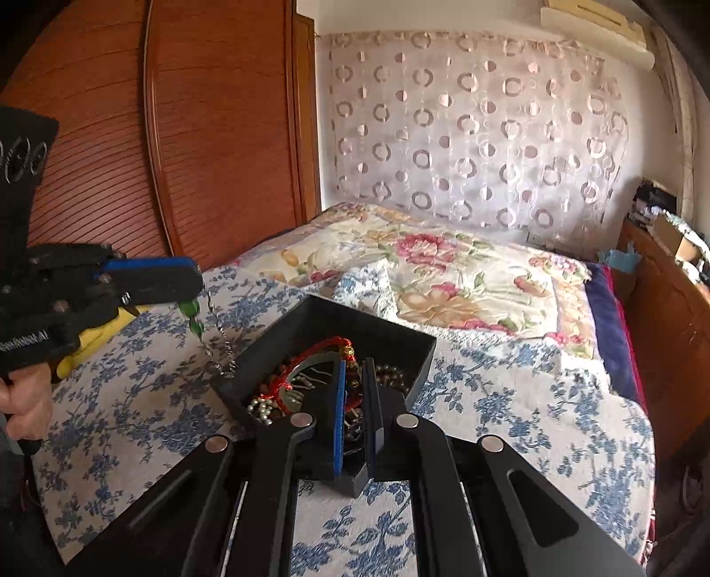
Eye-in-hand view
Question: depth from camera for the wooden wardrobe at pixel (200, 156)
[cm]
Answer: 76.3 cm.

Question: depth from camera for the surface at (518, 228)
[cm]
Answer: 168.6 cm.

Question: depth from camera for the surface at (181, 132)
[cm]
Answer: 65.5 cm.

